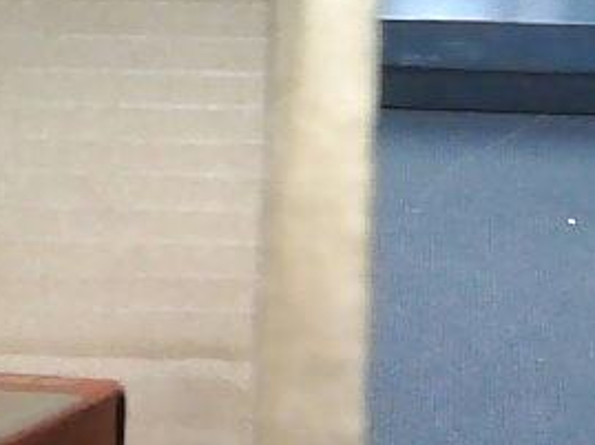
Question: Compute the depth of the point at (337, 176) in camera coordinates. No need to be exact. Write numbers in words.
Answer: Eight centimetres.

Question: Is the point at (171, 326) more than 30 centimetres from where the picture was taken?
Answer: No.

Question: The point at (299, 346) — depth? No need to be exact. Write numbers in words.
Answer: Eight centimetres.

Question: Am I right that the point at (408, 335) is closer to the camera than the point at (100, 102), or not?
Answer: No.

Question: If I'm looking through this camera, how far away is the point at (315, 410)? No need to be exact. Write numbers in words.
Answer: Eight centimetres.

